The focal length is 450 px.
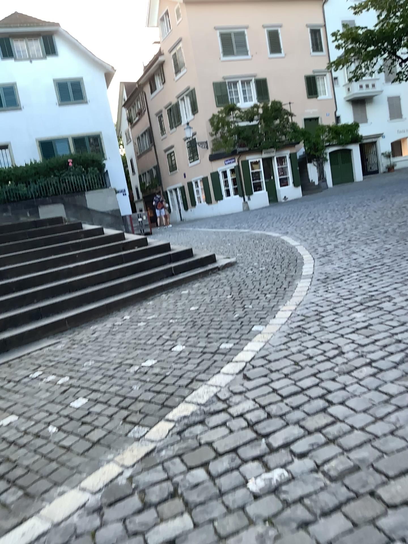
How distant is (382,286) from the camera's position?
452cm

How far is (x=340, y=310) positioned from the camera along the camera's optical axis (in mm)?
4098

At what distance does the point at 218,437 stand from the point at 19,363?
2508 mm

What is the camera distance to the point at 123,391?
320 centimetres

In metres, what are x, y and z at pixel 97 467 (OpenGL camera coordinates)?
(-0.55, -1.04, -2.35)

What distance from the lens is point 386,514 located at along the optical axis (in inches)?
65.1

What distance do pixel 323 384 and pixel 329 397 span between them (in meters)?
0.17

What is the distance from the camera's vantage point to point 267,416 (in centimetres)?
252

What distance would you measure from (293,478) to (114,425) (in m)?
1.22

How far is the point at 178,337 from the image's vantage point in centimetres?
424

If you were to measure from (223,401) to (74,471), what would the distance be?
3.10ft

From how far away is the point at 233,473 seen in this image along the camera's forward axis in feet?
6.82

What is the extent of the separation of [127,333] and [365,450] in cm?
302

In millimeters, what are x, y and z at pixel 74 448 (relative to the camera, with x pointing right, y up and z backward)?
(-727, -1031, -2561)

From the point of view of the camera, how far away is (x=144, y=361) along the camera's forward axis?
3.74 metres

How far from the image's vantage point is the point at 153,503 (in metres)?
2.00

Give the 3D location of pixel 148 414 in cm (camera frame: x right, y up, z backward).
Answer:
(-34, -92, -282)
